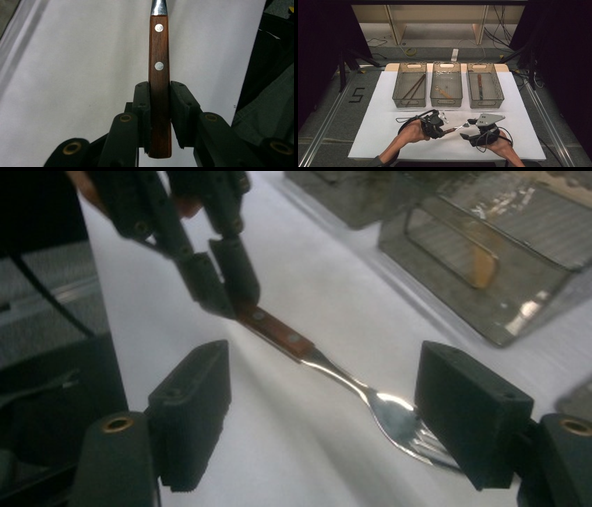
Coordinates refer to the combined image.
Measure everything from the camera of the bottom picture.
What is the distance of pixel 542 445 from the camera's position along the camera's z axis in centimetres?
6.1

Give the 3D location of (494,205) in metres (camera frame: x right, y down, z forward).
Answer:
(0.225, -0.152, 0.342)

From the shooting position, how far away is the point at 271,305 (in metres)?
0.26

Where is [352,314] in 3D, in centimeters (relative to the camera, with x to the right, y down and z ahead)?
(4.7, -2.0, 25.1)

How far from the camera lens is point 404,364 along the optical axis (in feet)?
0.72

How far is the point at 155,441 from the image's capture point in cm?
6.5

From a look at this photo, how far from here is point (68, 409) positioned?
277mm

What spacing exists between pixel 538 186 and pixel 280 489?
1.469ft

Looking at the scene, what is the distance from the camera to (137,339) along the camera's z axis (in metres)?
0.24

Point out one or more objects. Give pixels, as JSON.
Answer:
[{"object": "fork", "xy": [336, 372]}]

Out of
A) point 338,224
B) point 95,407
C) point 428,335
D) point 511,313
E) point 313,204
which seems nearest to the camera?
point 511,313

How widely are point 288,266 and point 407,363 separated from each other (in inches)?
5.49

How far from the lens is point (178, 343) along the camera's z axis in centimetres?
23.5

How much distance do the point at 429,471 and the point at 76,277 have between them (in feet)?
4.95

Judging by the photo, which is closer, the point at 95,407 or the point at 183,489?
the point at 183,489

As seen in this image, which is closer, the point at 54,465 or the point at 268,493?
the point at 268,493

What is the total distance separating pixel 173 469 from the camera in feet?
0.23

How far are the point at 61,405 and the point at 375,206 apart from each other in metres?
0.36
